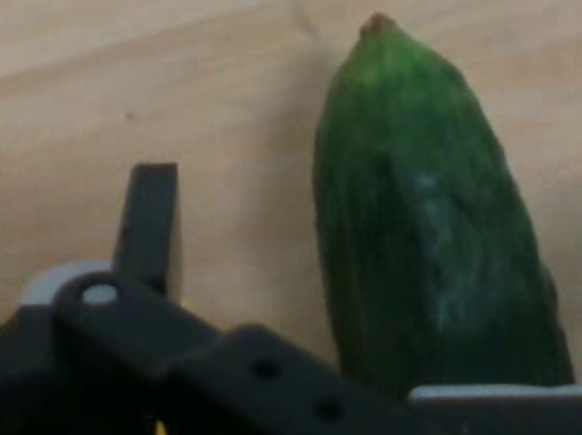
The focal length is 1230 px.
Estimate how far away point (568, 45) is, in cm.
24.4
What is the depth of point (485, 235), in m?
0.19
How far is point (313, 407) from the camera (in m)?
0.11
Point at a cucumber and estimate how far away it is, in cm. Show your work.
Pixel: (431, 221)
Endpoints: (316, 234), (517, 189)
Size in the image = √((517 - 316)² + (234 - 189)²) = 206 px
True size ≈ 3.5 cm
Depth = focal length × true size / size in the image = 1230 × 3.5 / 206 = 20.9 cm
